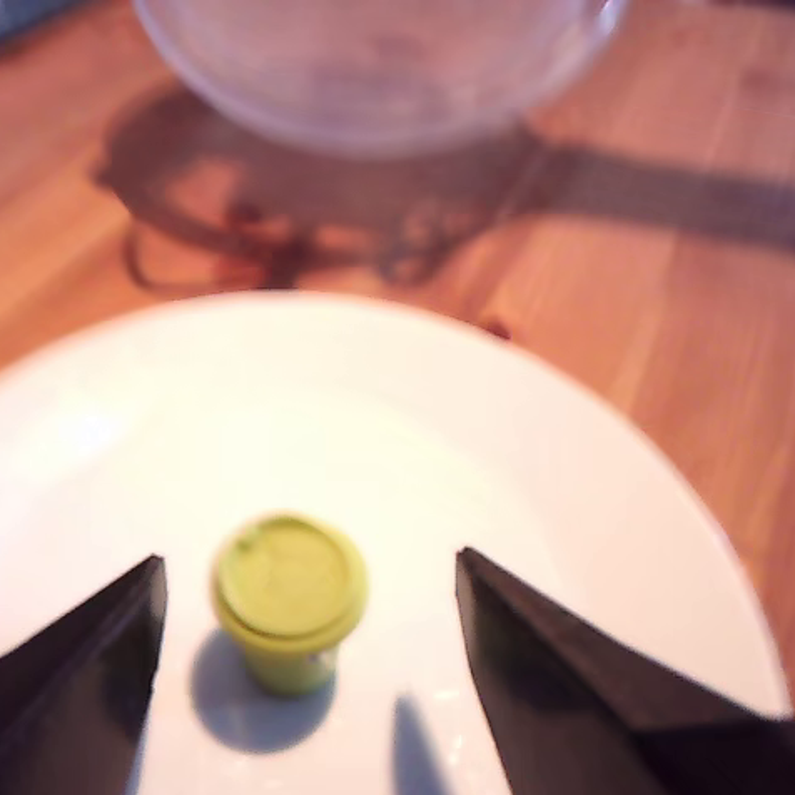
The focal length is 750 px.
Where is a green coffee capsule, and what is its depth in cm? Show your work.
Position in the image: (288, 598)
Edge pixels: (214, 563), (348, 634)
Apparent size = √((348 - 214)² + (634 - 563)²) = 152 px
Real size ≈ 2.8 cm
Depth = focal length · real size / apparent size = 750 · 2.8 / 152 = 13.8 cm
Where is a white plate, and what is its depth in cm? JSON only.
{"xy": [72, 453], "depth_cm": 20.0}
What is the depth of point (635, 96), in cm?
36.5
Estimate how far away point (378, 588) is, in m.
0.177
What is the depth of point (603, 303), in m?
0.259
